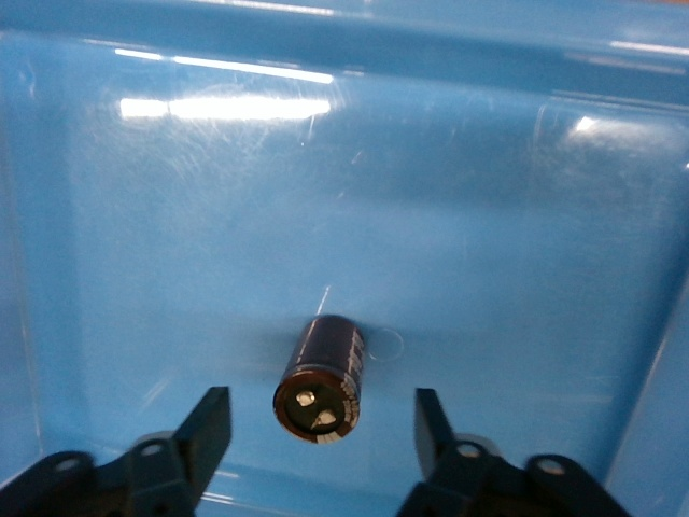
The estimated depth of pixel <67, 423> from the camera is 21.8 cm.
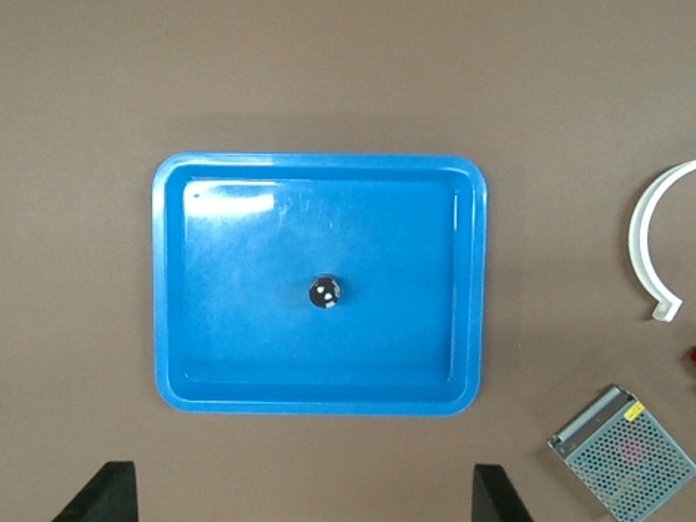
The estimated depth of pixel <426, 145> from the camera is 60.6 cm.
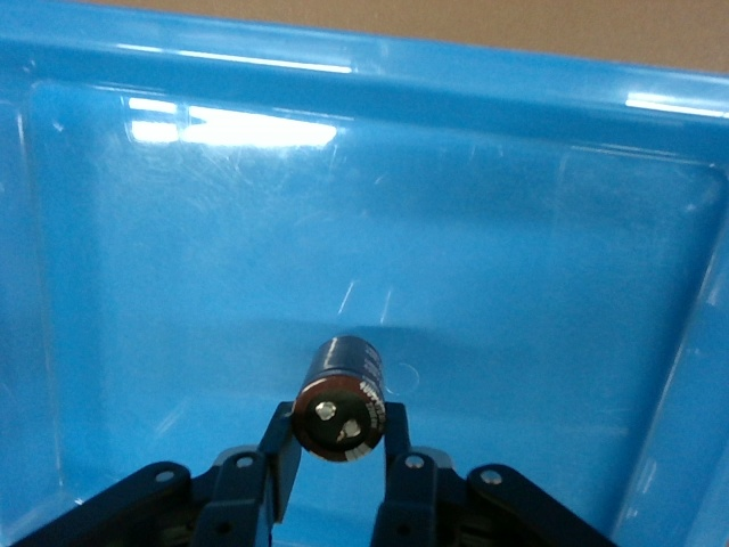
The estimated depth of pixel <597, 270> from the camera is 18.1 cm.
